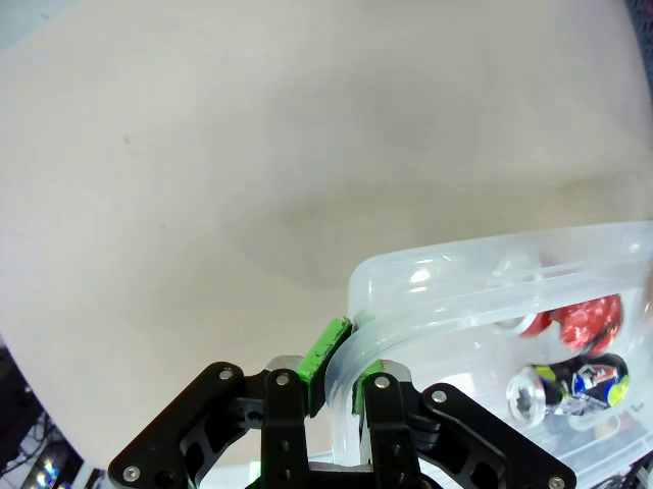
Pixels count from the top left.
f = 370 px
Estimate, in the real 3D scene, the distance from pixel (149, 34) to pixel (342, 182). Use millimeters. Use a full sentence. The Euclidean distance from pixel (149, 34) to pixel (342, 182) measures 234 millimeters.
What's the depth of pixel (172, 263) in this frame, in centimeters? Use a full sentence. Pixel (172, 263) has a depth from the camera of 34.7 centimeters.
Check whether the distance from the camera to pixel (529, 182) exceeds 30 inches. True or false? false
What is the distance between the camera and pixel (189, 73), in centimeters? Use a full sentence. The camera is separated from pixel (189, 73) by 29.1 centimeters.
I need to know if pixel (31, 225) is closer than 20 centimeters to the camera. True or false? false
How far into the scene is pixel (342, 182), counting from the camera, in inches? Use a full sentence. The range from the camera to pixel (342, 182) is 13.0 inches.
